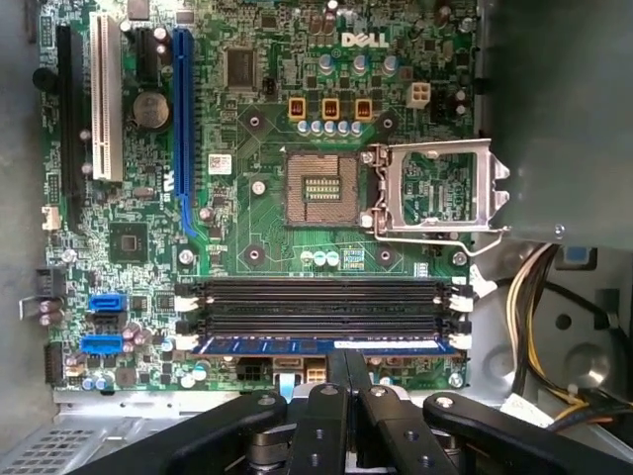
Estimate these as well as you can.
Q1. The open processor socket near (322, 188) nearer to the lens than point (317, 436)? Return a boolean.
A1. false

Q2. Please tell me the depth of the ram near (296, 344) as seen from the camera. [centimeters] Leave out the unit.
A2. 20.7

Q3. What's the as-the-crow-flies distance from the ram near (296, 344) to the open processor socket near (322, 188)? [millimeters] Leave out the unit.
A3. 87

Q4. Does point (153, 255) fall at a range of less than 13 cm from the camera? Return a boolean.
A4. false

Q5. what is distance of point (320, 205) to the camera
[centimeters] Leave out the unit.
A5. 22.0

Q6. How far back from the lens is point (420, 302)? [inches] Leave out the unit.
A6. 8.7

